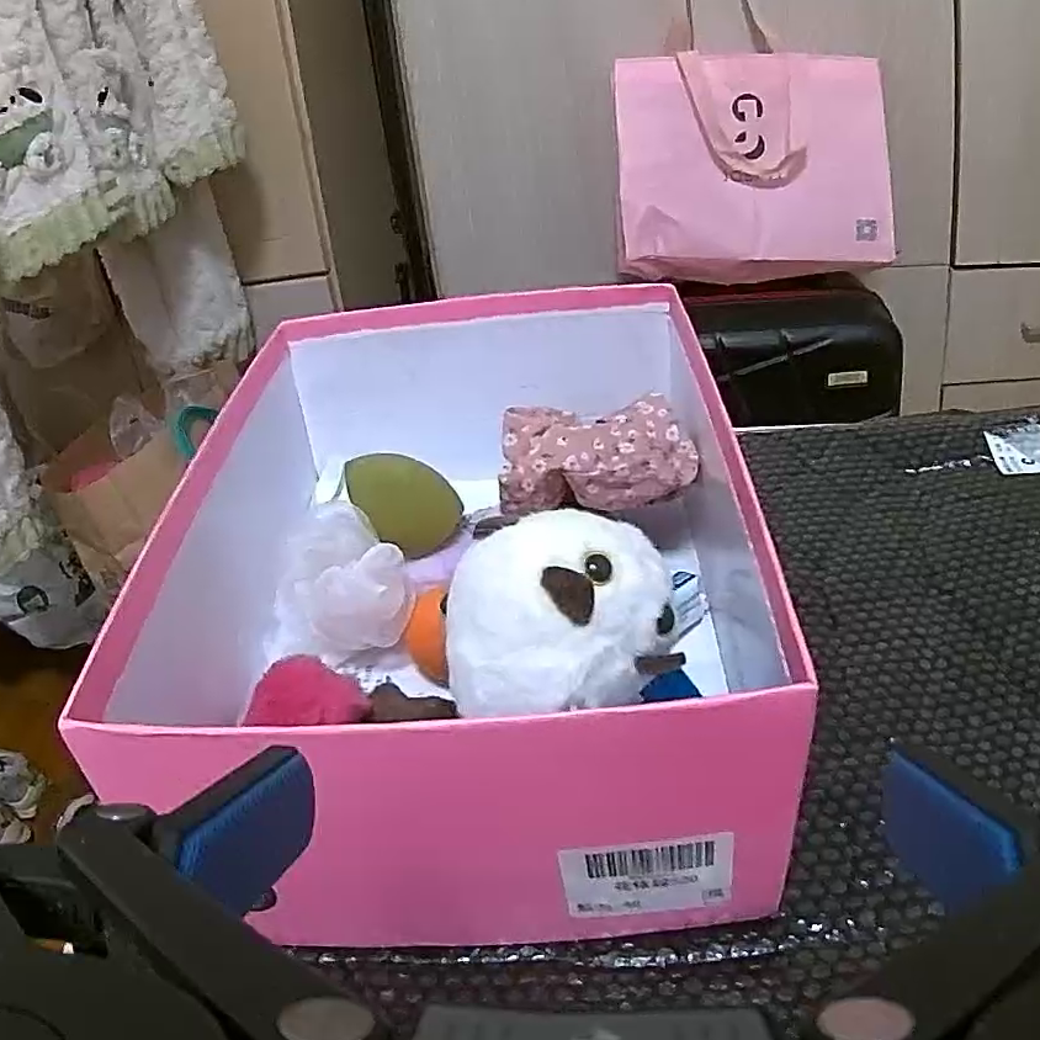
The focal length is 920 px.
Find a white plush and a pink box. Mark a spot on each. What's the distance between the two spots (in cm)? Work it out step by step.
White plush: pixel (519, 656), depth ≈ 27.2 cm
Pink box: pixel (451, 834), depth ≈ 23.7 cm
Offset in the image plane ≈ 4.8 cm
Depth offset = 27.2 - 23.7 = 3.5 cm
Straight-line distance = √(offset in the image plane² + depth offset²) = √(4.8² + 3.5²) = 5.9 cm
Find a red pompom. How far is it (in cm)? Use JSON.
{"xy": [301, 690], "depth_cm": 31.8}
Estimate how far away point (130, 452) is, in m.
1.117
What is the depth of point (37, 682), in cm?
133.6
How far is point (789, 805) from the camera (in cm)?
23.8
